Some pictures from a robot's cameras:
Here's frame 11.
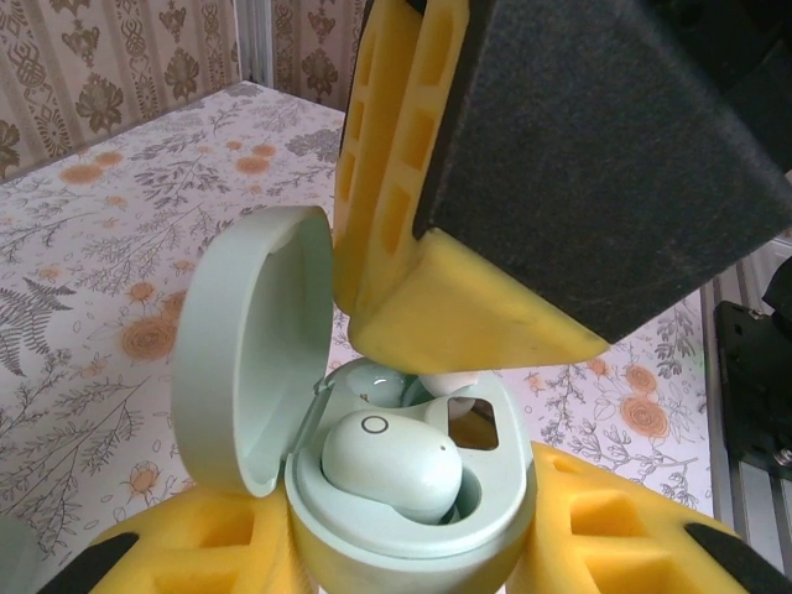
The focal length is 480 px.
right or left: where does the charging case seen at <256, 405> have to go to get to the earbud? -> right
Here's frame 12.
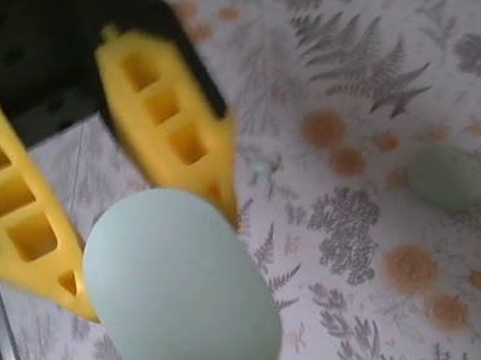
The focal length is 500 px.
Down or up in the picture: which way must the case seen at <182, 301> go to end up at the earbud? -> up
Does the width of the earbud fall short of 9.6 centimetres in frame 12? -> yes
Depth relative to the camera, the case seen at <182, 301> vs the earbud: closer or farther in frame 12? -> closer
